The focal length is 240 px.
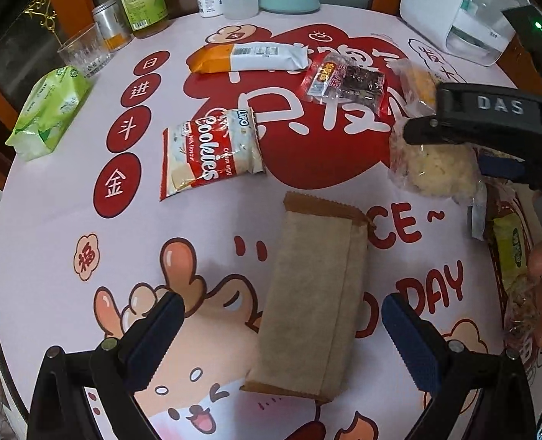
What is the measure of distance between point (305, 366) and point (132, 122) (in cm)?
26.0

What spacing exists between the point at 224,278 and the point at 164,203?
0.07 meters

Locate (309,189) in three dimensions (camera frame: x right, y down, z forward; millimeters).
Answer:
(28, -22, 166)

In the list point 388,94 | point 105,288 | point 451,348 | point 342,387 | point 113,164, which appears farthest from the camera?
point 388,94

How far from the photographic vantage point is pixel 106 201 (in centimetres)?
16.8

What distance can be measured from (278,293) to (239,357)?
1.93 inches

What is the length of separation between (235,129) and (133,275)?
132 mm

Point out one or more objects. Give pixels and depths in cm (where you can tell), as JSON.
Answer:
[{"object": "round table", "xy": [51, 237]}, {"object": "cookie pack", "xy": [209, 156], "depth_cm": 16.2}, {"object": "dark candy pack", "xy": [344, 80], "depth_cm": 19.0}, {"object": "orange-and-white bar", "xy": [248, 57], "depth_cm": 20.5}, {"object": "brown paper packet", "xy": [312, 300], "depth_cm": 12.7}, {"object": "white dispenser", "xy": [434, 13]}]

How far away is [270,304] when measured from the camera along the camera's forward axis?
129 millimetres

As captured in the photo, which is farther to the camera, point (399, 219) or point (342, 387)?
point (399, 219)

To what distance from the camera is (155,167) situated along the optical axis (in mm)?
177

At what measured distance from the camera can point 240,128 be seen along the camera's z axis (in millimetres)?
168

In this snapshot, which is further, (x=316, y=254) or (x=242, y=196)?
(x=242, y=196)

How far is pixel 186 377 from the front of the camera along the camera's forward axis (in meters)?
0.12

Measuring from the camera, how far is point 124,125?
0.20 m

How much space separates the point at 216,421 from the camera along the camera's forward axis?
11.1 cm

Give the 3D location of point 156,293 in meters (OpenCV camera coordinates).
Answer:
(-0.079, 0.049, 0.142)

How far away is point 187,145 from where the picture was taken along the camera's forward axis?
166mm
